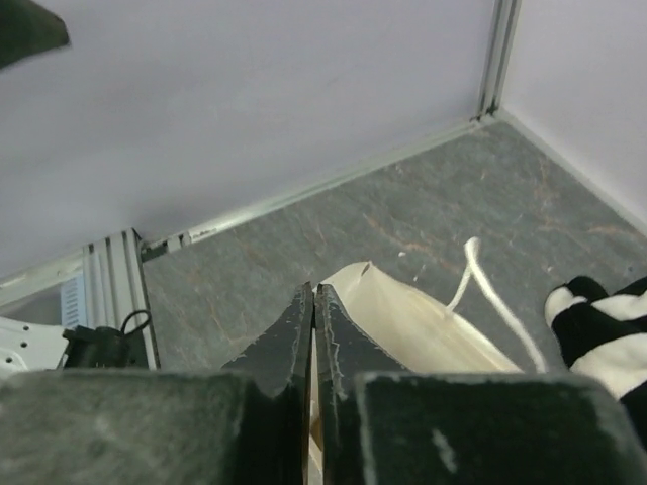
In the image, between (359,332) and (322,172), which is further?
(322,172)

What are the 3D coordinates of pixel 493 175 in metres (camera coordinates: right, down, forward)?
(0.287, -0.113, 0.736)

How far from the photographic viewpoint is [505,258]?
633mm

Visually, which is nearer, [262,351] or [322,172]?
[262,351]

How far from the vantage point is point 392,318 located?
0.365 m

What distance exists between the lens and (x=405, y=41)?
2.339 ft

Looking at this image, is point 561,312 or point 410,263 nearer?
point 561,312

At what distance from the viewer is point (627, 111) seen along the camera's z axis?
2.019 ft

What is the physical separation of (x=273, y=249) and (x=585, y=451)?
26.64 inches

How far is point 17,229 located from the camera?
2.243 ft

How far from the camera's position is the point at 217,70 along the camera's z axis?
628 millimetres

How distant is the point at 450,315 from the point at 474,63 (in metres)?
0.656

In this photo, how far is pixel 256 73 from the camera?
25.73 inches

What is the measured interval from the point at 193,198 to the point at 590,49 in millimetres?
664

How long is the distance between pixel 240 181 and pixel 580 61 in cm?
57.4

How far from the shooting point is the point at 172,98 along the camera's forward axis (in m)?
0.631

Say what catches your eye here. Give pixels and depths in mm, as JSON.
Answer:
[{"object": "bag", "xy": [408, 318], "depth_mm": 353}]

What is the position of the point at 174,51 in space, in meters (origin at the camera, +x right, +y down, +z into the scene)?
(-0.201, -0.258, 0.586)
